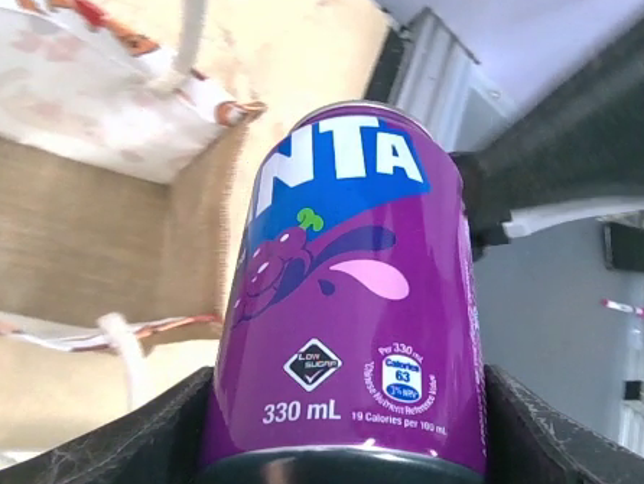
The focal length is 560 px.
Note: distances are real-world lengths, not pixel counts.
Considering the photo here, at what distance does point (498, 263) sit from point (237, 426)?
0.600 meters

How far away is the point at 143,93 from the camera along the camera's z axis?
0.335 metres

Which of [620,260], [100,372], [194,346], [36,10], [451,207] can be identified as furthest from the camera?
[620,260]

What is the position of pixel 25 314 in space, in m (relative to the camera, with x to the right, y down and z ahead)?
(-0.190, 0.047, 0.379)

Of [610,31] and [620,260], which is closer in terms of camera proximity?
[610,31]

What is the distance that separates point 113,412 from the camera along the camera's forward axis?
39.3cm

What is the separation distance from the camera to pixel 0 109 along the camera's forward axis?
36.3 centimetres

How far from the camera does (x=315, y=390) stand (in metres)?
0.104

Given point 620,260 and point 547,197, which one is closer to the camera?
point 547,197

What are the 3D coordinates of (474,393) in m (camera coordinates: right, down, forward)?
(0.032, 0.032, 0.114)

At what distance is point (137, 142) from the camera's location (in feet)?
1.260

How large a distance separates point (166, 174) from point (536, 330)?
48.5 cm

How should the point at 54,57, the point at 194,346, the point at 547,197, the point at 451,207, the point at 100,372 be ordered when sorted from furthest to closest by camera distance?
1. the point at 194,346
2. the point at 100,372
3. the point at 54,57
4. the point at 451,207
5. the point at 547,197

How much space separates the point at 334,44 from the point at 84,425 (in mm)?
424

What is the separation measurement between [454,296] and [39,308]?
33.8cm

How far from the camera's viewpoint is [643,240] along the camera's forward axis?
2.856ft

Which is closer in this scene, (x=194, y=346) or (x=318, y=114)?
(x=318, y=114)

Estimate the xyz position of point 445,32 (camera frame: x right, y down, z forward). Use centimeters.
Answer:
(15.5, -26.0, 70.3)

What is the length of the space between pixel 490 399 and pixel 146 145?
319mm

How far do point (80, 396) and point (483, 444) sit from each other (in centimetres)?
34.2

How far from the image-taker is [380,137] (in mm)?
148

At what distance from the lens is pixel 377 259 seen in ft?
0.399

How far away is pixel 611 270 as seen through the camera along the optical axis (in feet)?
2.676
